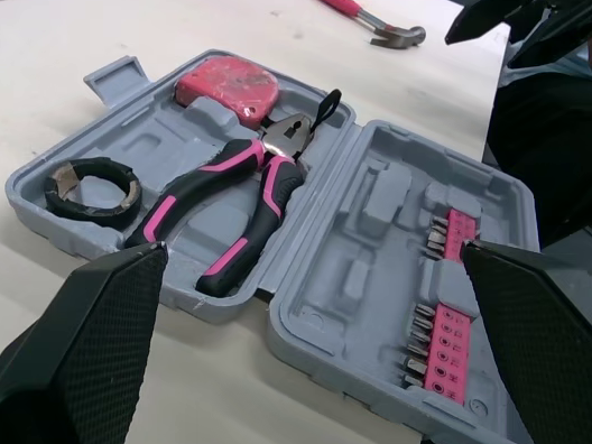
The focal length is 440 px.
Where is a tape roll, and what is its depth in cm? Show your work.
Position in the image: (70, 174)
Edge pixels: (46, 179), (140, 199)
Span in the image = √((140 - 46)² + (199 - 179)²) = 96 px
Real span ≈ 4.3 cm
Distance = focal length · real span / span in the image = 440 · 4.3 / 96 = 19.7 cm
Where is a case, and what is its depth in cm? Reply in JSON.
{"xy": [343, 273], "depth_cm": 21.3}
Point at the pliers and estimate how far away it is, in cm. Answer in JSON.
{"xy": [274, 154], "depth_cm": 25.6}
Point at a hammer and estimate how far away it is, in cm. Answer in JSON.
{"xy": [396, 37], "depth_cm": 48.3}
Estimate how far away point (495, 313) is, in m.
0.088
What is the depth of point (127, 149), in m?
0.239
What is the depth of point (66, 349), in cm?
6.0
